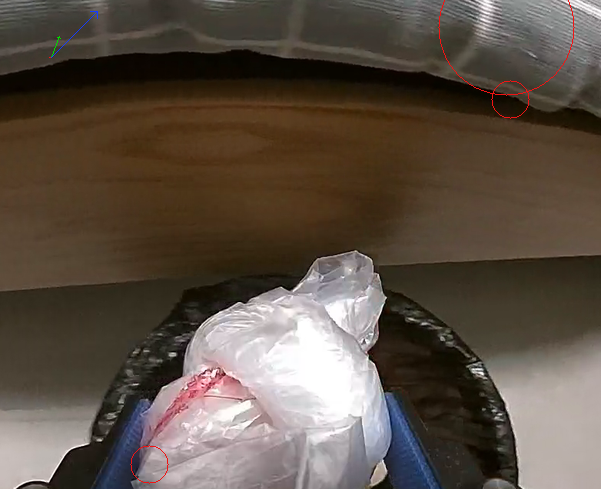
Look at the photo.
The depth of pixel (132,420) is 98 mm.
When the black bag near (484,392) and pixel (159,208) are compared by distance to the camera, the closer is pixel (159,208).
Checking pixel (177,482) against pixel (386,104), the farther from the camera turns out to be pixel (386,104).
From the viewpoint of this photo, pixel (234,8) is 99 mm away.
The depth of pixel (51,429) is 444 mm.
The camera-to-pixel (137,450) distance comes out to 96 mm.
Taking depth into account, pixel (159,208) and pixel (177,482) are 147 mm apart.
